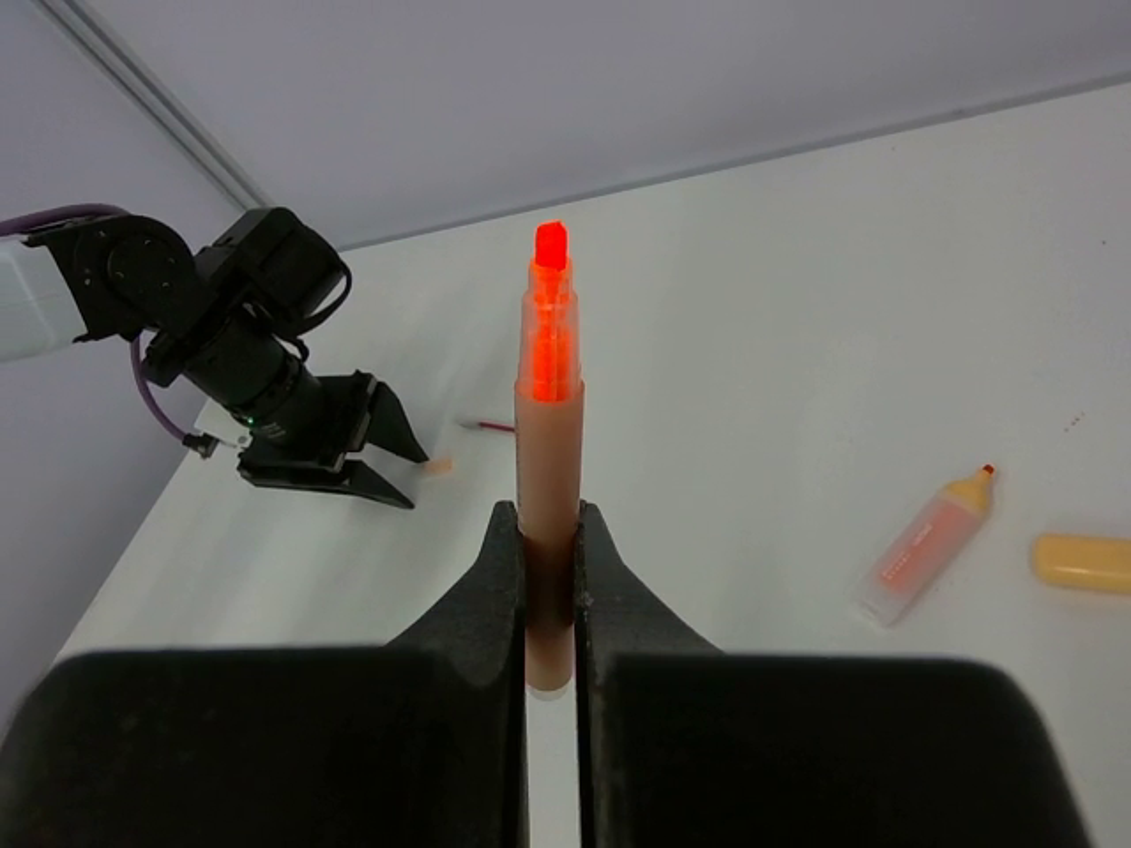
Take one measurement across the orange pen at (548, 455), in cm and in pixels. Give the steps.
Actual size ≈ 1.0 cm
Edge pixels: (518, 455), (580, 455)
Size in pixels = 580 − 518 = 62 px
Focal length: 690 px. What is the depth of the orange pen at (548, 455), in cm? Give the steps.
Distance = focal length × actual size / size in pixels = 690 × 1.0 / 62 = 11.1 cm
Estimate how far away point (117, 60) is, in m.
0.751
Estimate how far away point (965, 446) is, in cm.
37.5
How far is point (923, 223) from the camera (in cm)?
47.9
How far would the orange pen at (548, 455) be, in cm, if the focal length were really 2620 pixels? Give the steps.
Distance = focal length × actual size / size in pixels = 2620 × 1.0 / 62 = 42.3 cm
